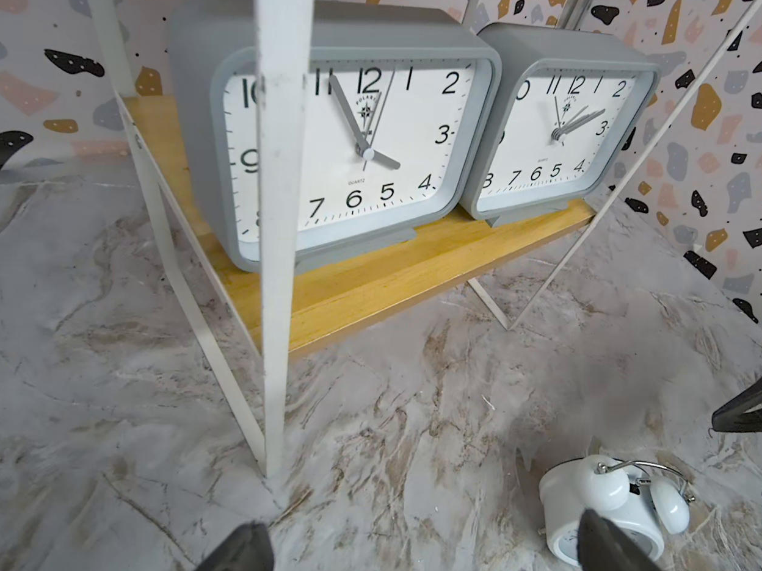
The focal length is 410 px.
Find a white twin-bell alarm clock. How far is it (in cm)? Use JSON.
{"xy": [602, 482], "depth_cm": 28.0}
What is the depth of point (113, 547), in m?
0.255
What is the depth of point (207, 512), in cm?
28.0
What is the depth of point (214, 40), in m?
0.134
